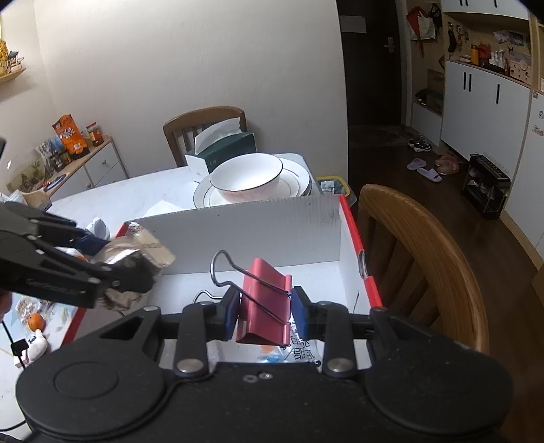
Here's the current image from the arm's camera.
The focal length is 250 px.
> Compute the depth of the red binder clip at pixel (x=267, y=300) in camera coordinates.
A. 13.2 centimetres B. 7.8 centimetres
A
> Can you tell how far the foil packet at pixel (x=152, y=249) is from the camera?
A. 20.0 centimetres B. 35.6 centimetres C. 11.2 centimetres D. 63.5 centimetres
A
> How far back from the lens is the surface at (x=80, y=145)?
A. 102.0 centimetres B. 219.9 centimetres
A
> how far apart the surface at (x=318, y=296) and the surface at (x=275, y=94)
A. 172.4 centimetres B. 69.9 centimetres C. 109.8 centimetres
C
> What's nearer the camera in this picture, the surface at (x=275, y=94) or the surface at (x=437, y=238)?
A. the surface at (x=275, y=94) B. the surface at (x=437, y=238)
B
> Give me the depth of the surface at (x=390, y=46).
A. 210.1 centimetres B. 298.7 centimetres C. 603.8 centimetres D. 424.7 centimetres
A
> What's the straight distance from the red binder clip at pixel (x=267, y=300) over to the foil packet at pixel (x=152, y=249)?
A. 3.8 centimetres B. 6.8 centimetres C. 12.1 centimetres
C
